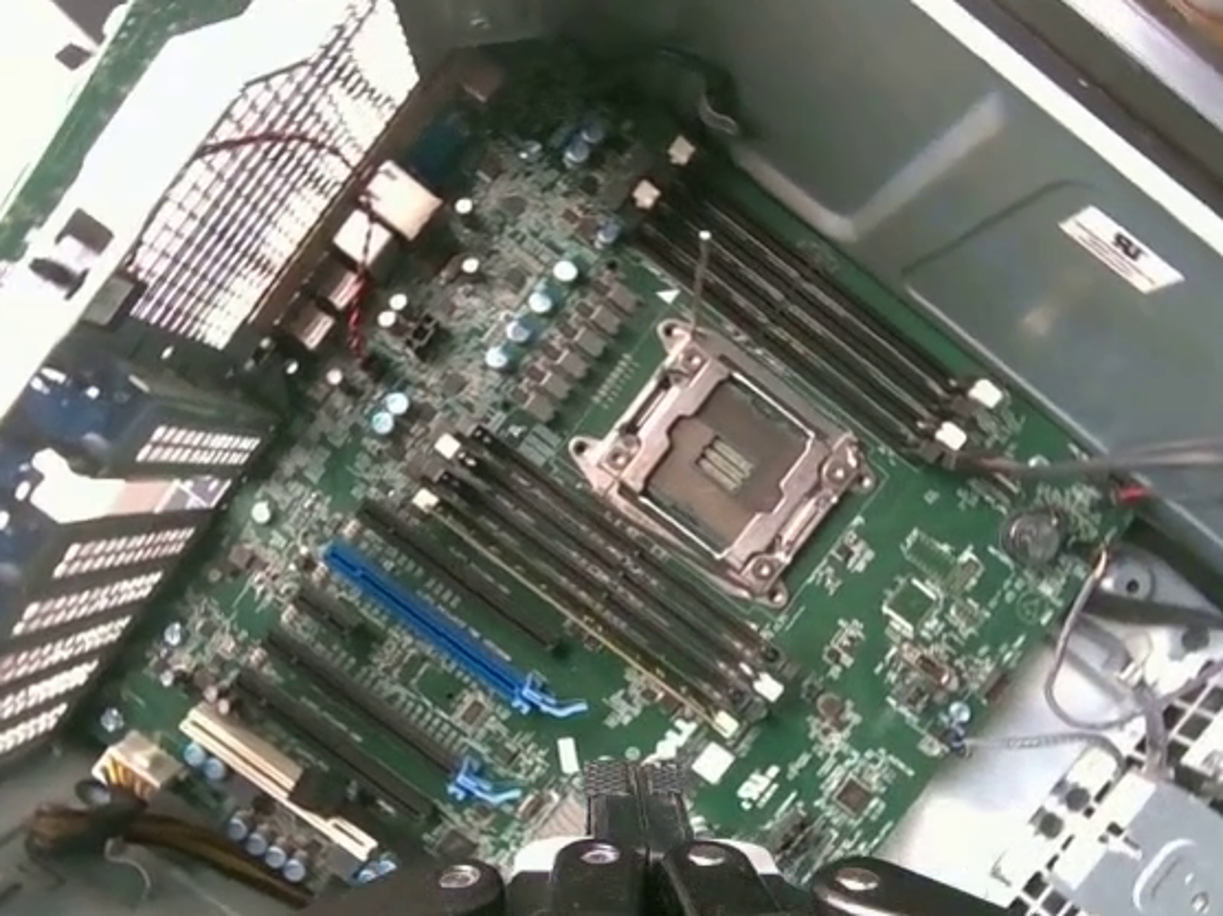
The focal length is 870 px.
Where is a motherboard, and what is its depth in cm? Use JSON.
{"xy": [604, 493], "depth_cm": 33.1}
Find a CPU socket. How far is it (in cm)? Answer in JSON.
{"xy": [716, 460], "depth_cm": 33.1}
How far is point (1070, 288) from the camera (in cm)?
25.6
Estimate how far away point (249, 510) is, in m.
0.33
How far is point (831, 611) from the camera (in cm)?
33.8
